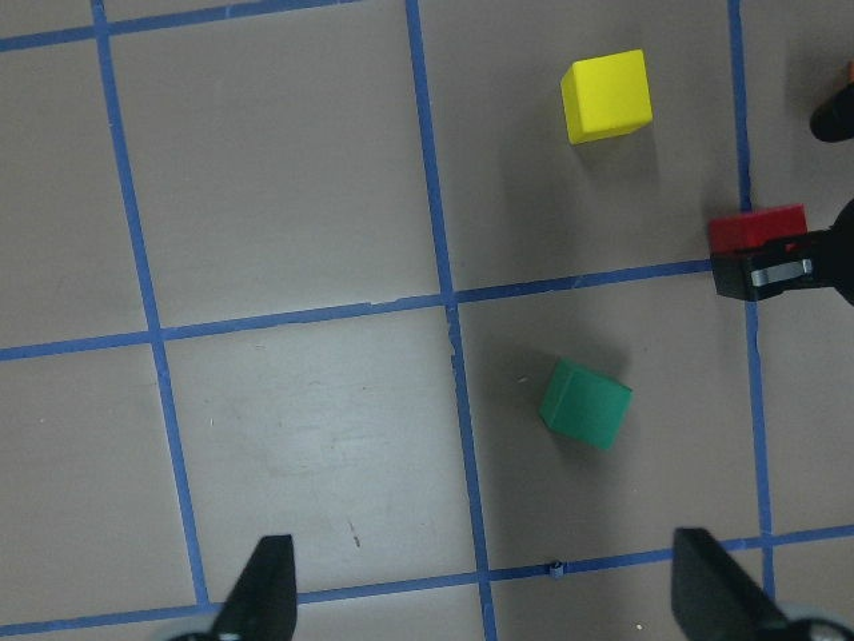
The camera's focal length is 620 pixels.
Which vertical adjustment, up or down in the camera picture, aims the jaws straight at the red block located at (751, 230)?
Up.

What distance separates the red block located at (751, 230) from the camera?
44.0 centimeters.

For alignment with the red block located at (751, 230), what lateral step should the arm take?
21.4 centimeters to the right.

